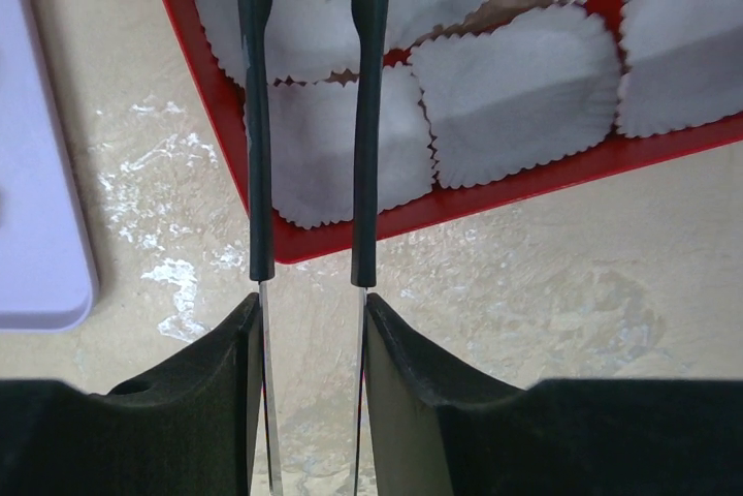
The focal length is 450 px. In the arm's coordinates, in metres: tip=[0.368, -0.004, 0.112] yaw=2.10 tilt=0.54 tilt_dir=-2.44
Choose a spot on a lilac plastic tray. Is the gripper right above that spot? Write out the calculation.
Lilac plastic tray: at (5, 281)
Where the gripper would land: (327, 248)
Error right in the picture ≈ -0.204 m
Error up in the picture ≈ -0.045 m
Picture right, in the arm's axes = (cos(yaw), sin(yaw)) = (cos(2.10), sin(2.10)) = (-0.505, 0.863)
Picture up, in the arm's axes = (-sin(yaw), cos(yaw)) = (-0.863, -0.505)
Move = error right × picture right + error up × picture up = -0.204 × (-0.505, 0.863) + (-0.045) × (-0.863, -0.505) = (0.142, -0.153) m
Goal = tip + move = (0.368, -0.004) + (0.142, -0.153) = (0.510, -0.157) m
Length of the move = √(0.142² + (-0.153)²) = 0.209 m
Lined up (within 0.02 m)? 0.209 ≥ 0.02, so no
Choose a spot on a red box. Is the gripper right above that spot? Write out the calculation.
Red box: at (621, 154)
Where the gripper would land: (327, 248)
Error right in the picture ≈ 0.120 m
Error up in the picture ≈ 0.042 m
Picture right, in the arm's axes = (cos(yaw), sin(yaw)) = (cos(2.10), sin(2.10)) = (-0.505, 0.863)
Picture up, in the arm's axes = (-sin(yaw), cos(yaw)) = (-0.863, -0.505)
Move = error right × picture right + error up × picture up = 0.120 × (-0.505, 0.863) + 0.042 × (-0.863, -0.505) = (-0.097, 0.082) m
Goal = tip + move = (0.368, -0.004) + (-0.097, 0.082) = (0.271, 0.078) m
Length of the move = √((-0.097)² + 0.082²) = 0.127 m
Lined up (within 0.02 m)? 0.127 ≥ 0.02, so no
